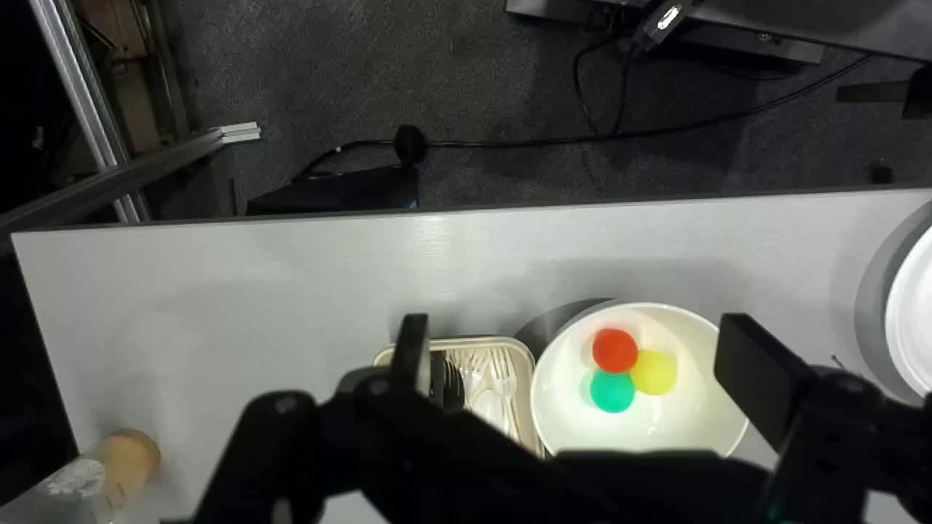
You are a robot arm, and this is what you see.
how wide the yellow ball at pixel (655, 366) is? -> 40mm
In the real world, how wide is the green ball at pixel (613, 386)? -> 39mm
